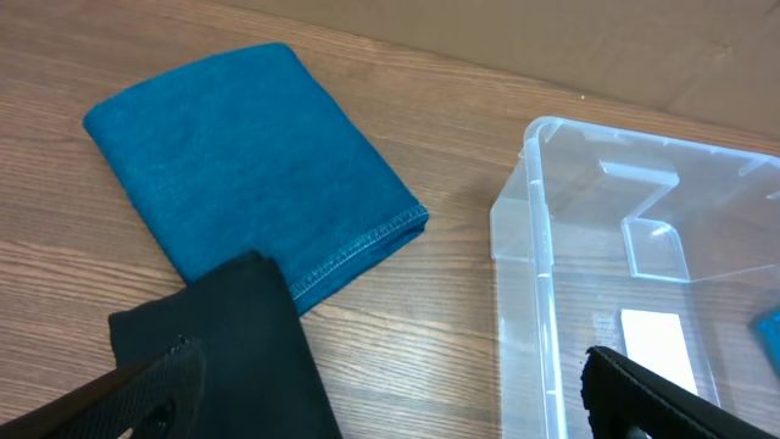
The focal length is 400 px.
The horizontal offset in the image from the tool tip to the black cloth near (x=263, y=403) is 9.3 centimetres left.
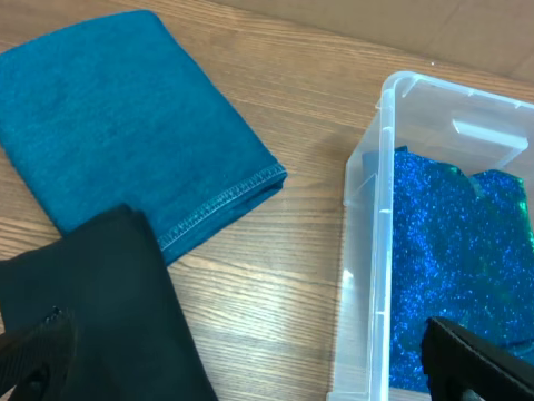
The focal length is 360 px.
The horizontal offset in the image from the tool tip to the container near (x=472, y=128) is 24.0 centimetres right.
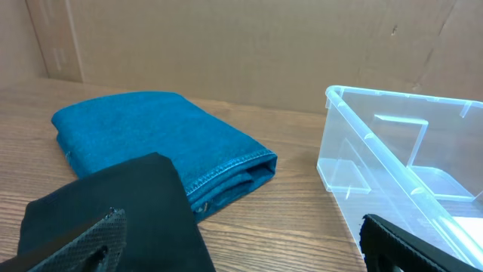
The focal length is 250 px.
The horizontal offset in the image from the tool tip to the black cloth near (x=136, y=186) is 9.7 centimetres left.
